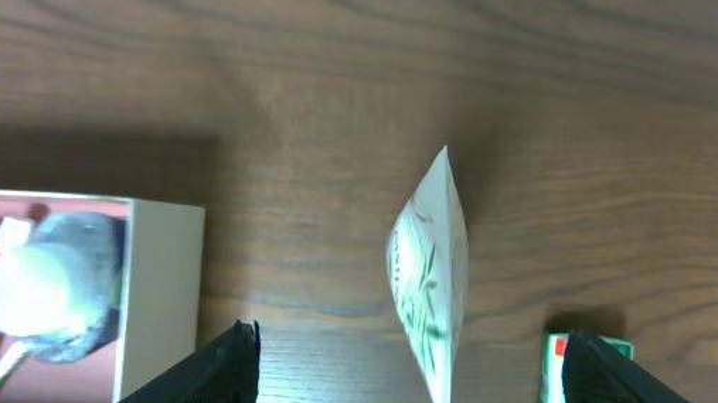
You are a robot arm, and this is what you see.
fingertip distance (the box at pixel (53,396)) ... 14 inches.
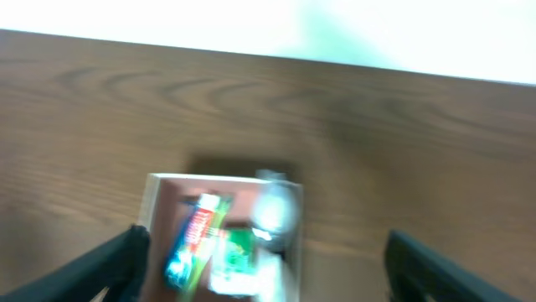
fingertip distance (the box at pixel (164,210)) ... 14 inches.
